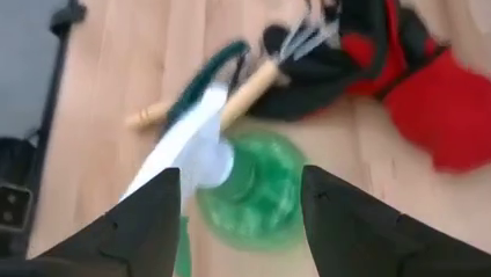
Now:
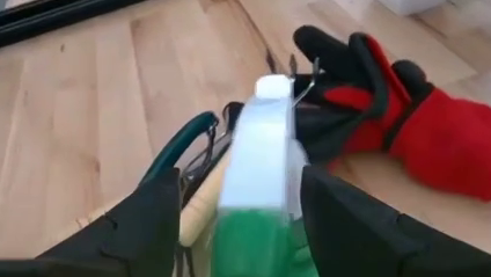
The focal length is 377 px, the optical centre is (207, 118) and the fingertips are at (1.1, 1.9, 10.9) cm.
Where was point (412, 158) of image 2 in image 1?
[400, 115]
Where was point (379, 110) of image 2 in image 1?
[373, 72]
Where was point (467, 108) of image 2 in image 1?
[461, 83]
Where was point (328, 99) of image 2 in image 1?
[343, 43]
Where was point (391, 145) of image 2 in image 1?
[383, 100]
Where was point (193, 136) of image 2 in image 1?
[223, 61]
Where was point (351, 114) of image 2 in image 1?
[352, 66]
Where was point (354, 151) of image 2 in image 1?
[355, 95]
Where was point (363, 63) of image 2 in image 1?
[372, 20]
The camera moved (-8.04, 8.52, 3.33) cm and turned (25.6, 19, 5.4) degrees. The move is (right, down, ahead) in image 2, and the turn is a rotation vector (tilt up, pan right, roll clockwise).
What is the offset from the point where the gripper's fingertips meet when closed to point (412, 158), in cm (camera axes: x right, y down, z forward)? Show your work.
Match in image 1: (400, 115)
Lens distortion: small
With the camera's turn undone = (400, 115) rotated by (-25.6, -19, -5.4) degrees = (276, 274)
Parallax in x = 276 - 412 = -136 px
Pixels from centre = 276 - 207 = 69 px
Depth = (focal length * move right - pixels from centre * move ahead) / parallax = (377 * (-8.04) - 69 * 3.33) / (-136) = (-3031.08 - 229.77) / (-136) = -3260.85 / (-136) = 24.0 cm
Right of the camera ≈ 13.2 cm
Down from the camera ≈ 2.6 cm
Offset = (right, down, depth) - fingertips = (13.2, 2.6, 24.0) - (1.1, 1.9, 10.9) = (12.1, 0.7, 13.1) cm
Between the fingers? no
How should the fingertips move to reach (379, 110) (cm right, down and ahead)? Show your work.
Match in image 1: (373, 72)
Lens distortion: small
With the camera's turn undone = (373, 72) rotated by (-25.6, -19, -5.4) degrees = (244, 234)
Parallax in x = 244 - 379 = -135 px
Pixels from centre = 244 - 207 = 37 px
Depth = (focal length * move right - pixels from centre * move ahead) / parallax = (377 * (-8.04) - 37 * 3.33) / (-135) = (-3031.08 - 123.21) / (-135) = -3154.29 / (-135) = 23.4 cm
Right of the camera = (x - centre x) * depth / focal length = (379 - 207) * 23.4 / 377 = 10.7 cm
Down from the camera = (y - centre y) * depth / focal length = (110 - 118) * 23.4 / 377 = -0.5 cm
Offset = (right, down, depth) - fingertips = (10.7, -0.5, 23.4) - (1.1, 1.9, 10.9) = (9.6, -2.4, 12.5) cm
Between the fingers? no
